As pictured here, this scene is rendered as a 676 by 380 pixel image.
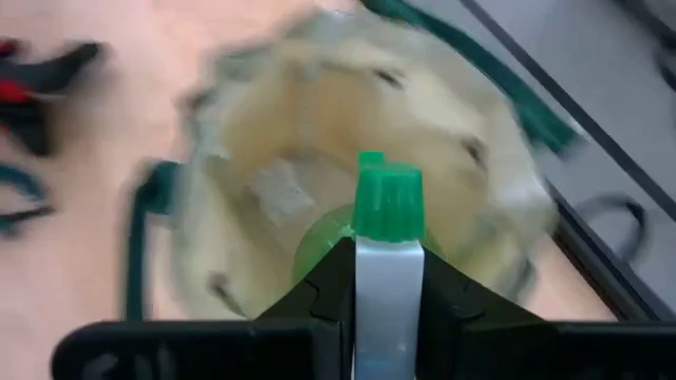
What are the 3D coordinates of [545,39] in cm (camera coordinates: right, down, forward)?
(95.8, -71.3, 157.7)

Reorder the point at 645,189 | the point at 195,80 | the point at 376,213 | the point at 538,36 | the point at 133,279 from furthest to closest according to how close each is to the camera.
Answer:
the point at 538,36
the point at 645,189
the point at 195,80
the point at 133,279
the point at 376,213

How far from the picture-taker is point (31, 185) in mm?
266

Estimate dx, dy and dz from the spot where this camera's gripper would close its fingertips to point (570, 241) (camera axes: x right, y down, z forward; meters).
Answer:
(0.175, 0.021, 0.163)

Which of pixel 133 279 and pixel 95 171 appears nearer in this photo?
pixel 133 279

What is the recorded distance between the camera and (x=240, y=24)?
0.350 metres

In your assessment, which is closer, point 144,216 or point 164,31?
point 144,216

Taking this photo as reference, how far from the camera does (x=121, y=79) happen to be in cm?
31.4

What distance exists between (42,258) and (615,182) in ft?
5.385

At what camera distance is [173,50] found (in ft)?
1.088

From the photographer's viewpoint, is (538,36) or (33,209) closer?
(33,209)

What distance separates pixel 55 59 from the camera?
0.877ft

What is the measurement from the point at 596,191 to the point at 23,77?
1.559m

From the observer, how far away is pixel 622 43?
159.6 centimetres

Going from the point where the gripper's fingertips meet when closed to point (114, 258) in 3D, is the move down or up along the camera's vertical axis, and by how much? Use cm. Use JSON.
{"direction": "down", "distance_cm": 3.1}

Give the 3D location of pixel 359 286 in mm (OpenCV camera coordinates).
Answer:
(4, 21, 75)

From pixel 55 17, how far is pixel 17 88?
0.136 meters

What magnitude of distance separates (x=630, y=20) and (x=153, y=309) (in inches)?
90.61

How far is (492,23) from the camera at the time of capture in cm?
159.8

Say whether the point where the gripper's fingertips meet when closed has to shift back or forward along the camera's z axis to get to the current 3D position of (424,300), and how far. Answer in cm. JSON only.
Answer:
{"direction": "back", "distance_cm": 3.5}

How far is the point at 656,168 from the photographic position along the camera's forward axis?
1.336 metres

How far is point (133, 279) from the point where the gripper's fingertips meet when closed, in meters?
0.220

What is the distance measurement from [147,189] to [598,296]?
1.224ft

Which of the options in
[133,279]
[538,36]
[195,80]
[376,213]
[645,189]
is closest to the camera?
[376,213]

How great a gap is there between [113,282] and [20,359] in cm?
6.9

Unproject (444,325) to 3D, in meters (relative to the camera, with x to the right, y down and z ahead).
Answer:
(0.020, 0.025, 0.065)

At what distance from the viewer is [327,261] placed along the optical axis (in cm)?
8.6
